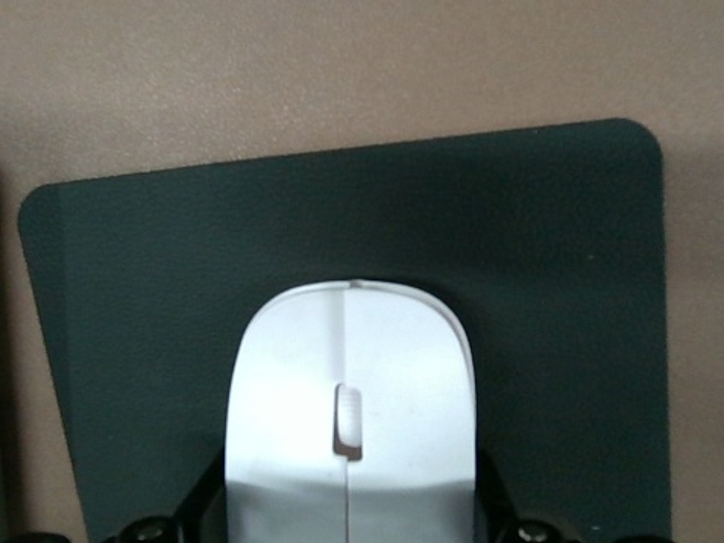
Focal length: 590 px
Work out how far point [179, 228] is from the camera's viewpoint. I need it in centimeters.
15.2 centimeters
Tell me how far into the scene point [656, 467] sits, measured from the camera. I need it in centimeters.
15.0 centimeters
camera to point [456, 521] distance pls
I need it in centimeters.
12.6 centimeters
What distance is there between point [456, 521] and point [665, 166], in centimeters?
9.6 centimeters
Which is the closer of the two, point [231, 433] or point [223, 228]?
point [231, 433]
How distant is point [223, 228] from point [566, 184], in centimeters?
8.6 centimeters
